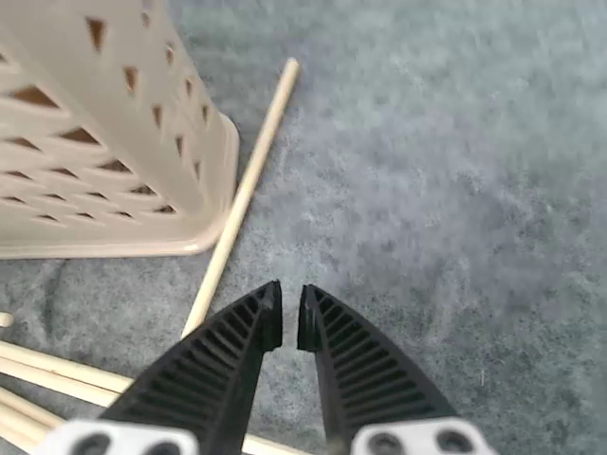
(1) between the point at 112,438 and the point at 159,300 which is further from camera
Solution: The point at 159,300
(2) Need depth of the point at 166,389 from the camera.
Solution: 8.7 centimetres
(3) Let me know the depth of the point at 450,40.
Solution: 21.9 centimetres
(4) How much distance separates the camera from the point at 295,73?
Solution: 23.8 centimetres
(5) Please identify which of the point at 472,120 and the point at 331,344 is nearest the camera.
Solution: The point at 331,344
(6) how far is the point at 331,344 from the point at 472,120 in real life
Solution: 14.7 centimetres
(7) Estimate the real-world distance between the point at 166,389 and the point at 159,300.
Solution: 12.4 centimetres
